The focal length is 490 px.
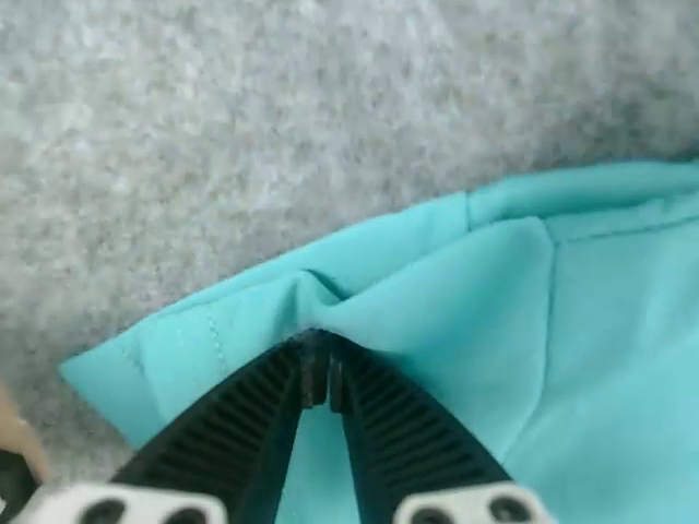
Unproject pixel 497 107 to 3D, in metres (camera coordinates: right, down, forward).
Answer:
(0.027, -0.031, 0.098)

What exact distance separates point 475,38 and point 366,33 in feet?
0.07

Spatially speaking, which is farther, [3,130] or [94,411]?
[94,411]

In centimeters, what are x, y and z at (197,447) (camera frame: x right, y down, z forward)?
(-2.9, 3.2, 8.7)

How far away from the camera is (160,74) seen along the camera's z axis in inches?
3.72

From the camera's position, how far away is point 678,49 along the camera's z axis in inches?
3.69

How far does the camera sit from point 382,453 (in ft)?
0.29

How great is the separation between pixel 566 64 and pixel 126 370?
4.61 inches

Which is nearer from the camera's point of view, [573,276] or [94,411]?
[573,276]

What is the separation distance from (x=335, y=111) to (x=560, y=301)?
63 mm

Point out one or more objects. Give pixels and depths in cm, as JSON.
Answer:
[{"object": "teal shirt", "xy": [493, 326], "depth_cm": 11.0}]

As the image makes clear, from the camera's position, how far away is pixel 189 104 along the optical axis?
0.10 meters

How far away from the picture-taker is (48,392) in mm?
123

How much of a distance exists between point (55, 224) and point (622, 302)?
12.3cm

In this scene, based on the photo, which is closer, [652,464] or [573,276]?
[573,276]

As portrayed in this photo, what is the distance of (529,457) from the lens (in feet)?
0.41

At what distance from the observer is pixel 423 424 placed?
0.311 feet

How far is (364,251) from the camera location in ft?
0.34
